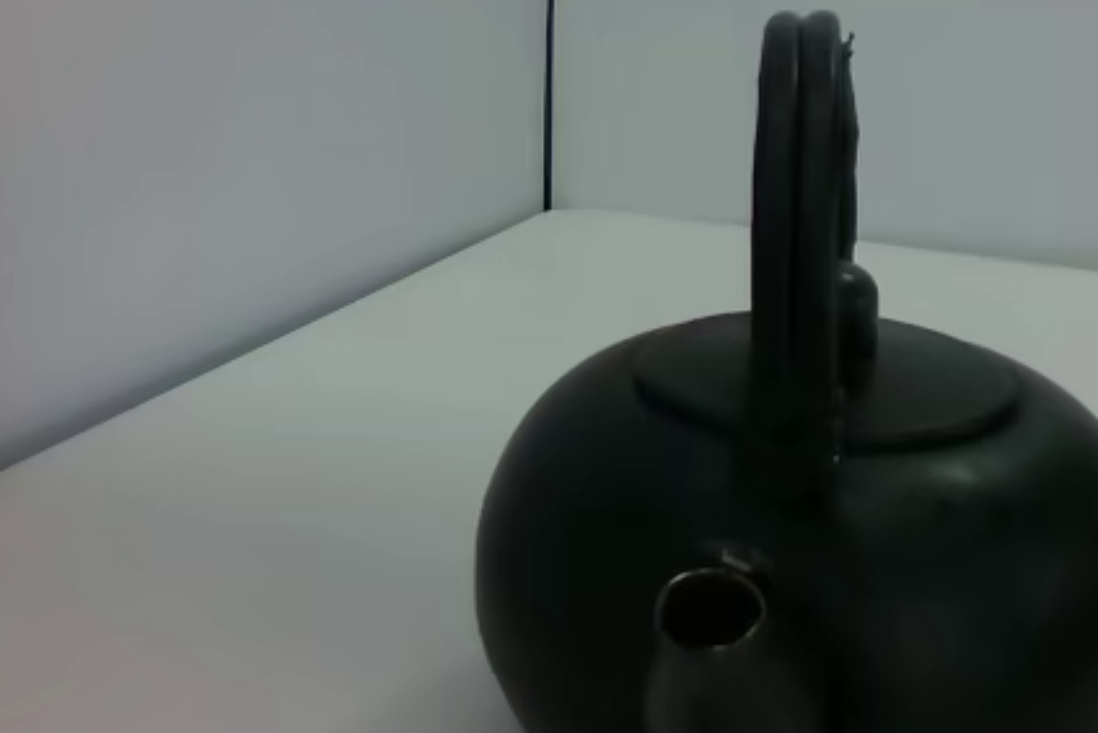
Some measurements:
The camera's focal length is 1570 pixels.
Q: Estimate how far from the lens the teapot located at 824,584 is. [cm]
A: 26.5
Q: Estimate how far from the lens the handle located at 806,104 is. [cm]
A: 26.7
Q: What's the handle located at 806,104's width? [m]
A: 0.016
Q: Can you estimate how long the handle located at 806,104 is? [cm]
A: 8.5
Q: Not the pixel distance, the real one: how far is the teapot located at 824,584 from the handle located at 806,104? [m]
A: 0.081
